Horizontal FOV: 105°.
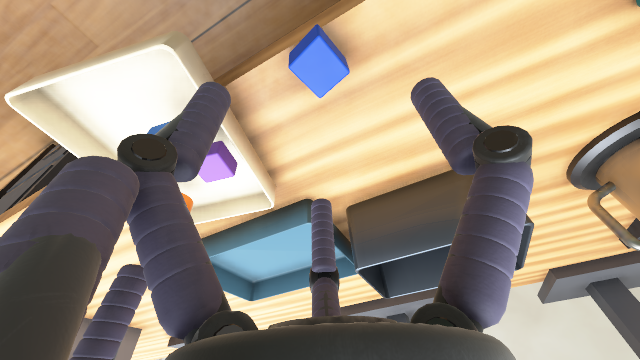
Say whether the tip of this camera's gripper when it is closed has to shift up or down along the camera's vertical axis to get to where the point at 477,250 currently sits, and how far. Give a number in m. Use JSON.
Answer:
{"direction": "down", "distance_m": 0.036}

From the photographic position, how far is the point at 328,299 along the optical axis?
11.7 cm

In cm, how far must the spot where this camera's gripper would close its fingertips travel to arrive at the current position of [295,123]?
14.4

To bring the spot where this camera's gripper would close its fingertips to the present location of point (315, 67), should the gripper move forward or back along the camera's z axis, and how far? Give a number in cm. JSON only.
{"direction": "forward", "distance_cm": 6.4}

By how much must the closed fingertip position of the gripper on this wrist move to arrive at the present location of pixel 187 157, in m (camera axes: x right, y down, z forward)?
(-0.041, 0.012, -0.054)

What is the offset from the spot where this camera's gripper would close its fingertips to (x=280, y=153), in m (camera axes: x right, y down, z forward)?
(-0.048, -0.013, 0.164)

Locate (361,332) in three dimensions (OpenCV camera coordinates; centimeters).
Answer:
(0.6, 2.2, 3.5)

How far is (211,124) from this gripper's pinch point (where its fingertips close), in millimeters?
56

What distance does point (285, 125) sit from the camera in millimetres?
264

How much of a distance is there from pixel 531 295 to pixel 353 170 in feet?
6.903

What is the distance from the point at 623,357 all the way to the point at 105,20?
112.32 inches

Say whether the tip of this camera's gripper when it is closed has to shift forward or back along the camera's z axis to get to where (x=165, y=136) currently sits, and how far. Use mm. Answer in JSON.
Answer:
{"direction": "back", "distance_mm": 52}

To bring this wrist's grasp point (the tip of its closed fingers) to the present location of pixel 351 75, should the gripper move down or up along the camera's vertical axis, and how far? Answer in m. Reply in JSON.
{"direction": "up", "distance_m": 0.078}

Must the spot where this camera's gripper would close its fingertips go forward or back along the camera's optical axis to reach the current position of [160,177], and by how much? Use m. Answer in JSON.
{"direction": "back", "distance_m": 0.063}

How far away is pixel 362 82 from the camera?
23.5 cm

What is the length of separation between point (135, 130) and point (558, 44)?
41.2 cm

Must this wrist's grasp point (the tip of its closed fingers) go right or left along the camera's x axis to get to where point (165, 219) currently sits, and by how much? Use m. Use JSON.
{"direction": "left", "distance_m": 0.038}

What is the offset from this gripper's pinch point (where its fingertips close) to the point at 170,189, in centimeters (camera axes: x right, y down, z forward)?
(-4.1, 2.2, -6.3)

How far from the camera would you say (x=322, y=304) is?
0.375 ft

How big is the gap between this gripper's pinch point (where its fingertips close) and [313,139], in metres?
0.154
